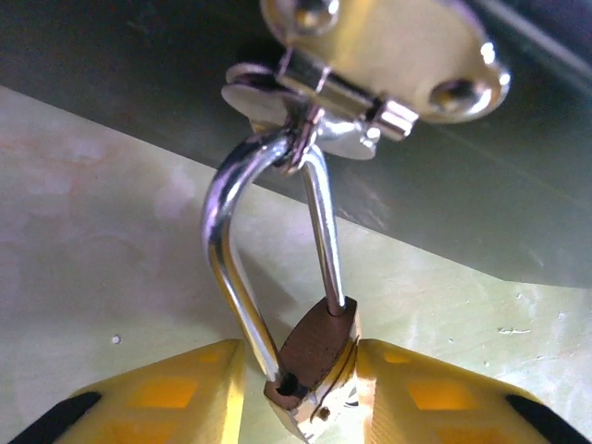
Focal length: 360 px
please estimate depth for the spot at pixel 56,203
9 cm
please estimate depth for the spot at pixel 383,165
8 cm
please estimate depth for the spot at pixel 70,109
9 cm
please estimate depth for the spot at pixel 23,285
8 cm
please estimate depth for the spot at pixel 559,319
15 cm
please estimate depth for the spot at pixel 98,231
9 cm
